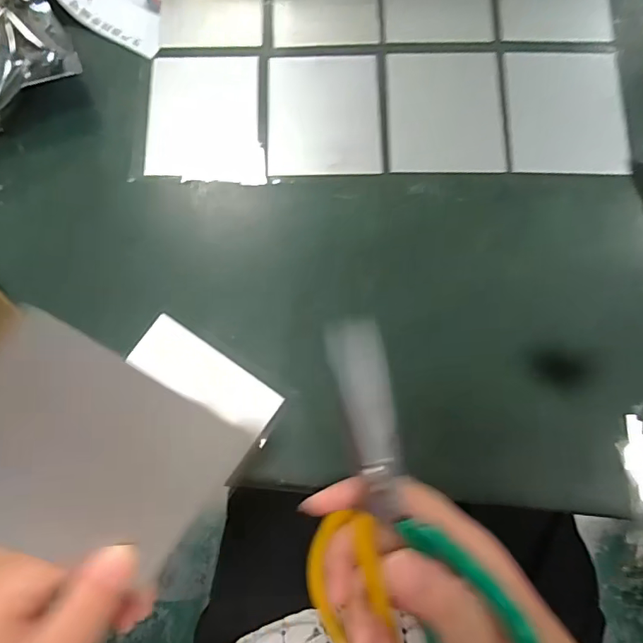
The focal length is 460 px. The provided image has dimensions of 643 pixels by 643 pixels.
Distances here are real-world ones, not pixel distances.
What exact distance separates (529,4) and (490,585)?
1.324 ft

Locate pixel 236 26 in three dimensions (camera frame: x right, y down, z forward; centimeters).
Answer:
(-7.1, -22.6, 36.5)

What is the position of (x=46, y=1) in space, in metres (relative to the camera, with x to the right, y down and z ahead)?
(-0.206, -0.235, 0.328)

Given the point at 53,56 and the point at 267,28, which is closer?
the point at 53,56

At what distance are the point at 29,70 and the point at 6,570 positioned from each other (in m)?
0.324

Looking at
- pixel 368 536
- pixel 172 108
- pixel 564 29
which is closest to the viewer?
pixel 368 536

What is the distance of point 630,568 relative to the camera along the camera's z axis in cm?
100.6

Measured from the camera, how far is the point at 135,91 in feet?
1.114

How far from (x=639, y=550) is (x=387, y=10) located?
1.107 metres

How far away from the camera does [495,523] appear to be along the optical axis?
0.429 metres

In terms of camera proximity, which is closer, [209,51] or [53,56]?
[53,56]

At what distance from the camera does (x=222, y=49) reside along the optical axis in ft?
1.174

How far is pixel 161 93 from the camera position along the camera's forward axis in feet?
1.115

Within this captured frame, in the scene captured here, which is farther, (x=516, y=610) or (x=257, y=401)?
(x=257, y=401)

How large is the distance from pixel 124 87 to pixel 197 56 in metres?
0.060

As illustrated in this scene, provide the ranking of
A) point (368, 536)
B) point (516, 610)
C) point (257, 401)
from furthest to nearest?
point (257, 401) → point (368, 536) → point (516, 610)

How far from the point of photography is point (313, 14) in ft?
1.235

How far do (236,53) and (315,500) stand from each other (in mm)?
327

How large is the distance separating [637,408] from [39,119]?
0.453 m

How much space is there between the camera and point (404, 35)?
0.375 metres

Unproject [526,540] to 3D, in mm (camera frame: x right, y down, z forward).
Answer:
(175, 196, 420)

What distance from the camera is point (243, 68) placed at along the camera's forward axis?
354 millimetres

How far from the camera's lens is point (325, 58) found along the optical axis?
36.1 cm
